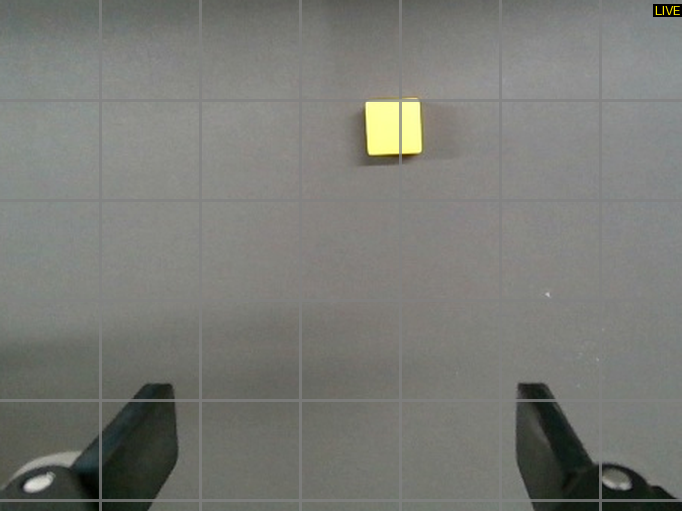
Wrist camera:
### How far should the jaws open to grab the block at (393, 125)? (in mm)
54

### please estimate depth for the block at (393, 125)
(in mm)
534

